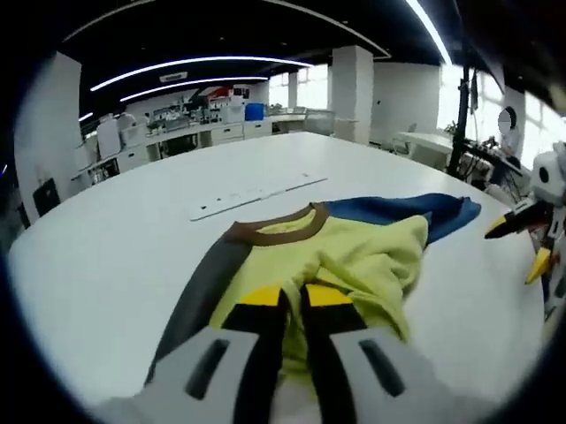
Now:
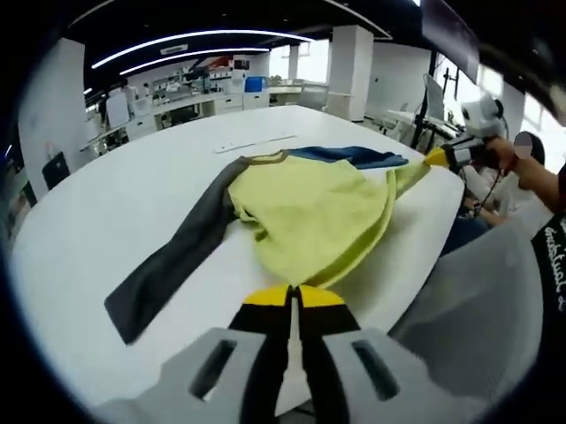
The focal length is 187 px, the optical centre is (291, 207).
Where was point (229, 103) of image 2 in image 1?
[228, 133]
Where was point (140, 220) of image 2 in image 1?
out of view
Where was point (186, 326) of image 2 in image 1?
out of view
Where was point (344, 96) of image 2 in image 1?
[349, 122]
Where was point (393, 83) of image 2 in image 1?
[396, 103]
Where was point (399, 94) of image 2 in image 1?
[403, 114]
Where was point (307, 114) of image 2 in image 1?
[326, 142]
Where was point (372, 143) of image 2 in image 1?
[428, 182]
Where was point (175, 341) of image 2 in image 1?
out of view
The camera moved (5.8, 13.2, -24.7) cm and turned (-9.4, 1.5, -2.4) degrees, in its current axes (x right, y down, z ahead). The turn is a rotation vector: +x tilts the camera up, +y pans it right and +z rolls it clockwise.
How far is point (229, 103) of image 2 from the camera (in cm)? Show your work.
In image 1: (228, 133)
Lens distortion: too large to triangulate
Estimated depth ≈ 207.9 cm
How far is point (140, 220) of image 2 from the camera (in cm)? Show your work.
In image 1: out of view, so can't triangulate
Estimated depth ≈ 28.4 cm
